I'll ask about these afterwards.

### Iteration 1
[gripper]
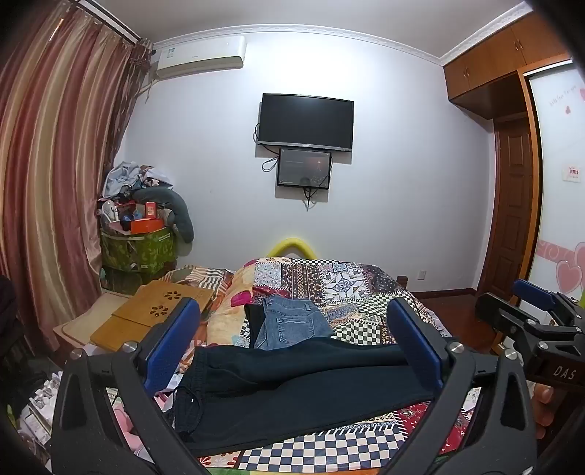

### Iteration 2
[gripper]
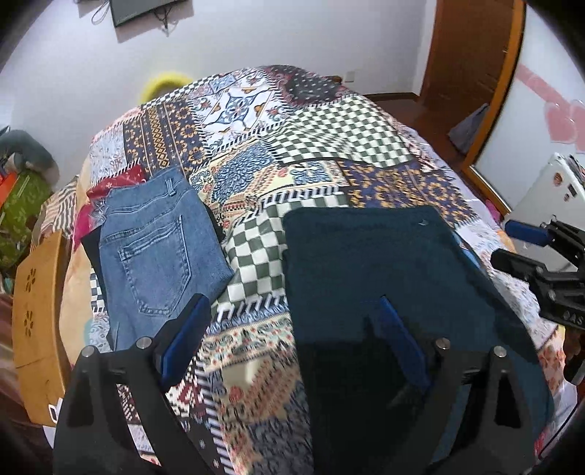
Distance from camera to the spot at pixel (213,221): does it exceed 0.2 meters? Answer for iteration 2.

Yes

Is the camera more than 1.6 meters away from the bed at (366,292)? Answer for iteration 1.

No

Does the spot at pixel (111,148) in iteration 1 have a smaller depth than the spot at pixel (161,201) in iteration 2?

No

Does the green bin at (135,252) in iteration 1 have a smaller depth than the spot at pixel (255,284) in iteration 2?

No

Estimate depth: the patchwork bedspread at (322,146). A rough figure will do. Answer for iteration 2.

0.3 meters

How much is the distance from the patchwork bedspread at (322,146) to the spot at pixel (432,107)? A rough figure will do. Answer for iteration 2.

2.1 meters

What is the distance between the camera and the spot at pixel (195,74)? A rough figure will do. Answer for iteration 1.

1.5 meters

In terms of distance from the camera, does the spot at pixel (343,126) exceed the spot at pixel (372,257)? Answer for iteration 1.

No

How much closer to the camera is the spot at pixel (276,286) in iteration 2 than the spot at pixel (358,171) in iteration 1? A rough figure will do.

1.5 meters

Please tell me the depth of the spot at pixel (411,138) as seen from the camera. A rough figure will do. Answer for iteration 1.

1.7 meters

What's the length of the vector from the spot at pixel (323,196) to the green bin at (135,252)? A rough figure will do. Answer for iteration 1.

1.5 meters

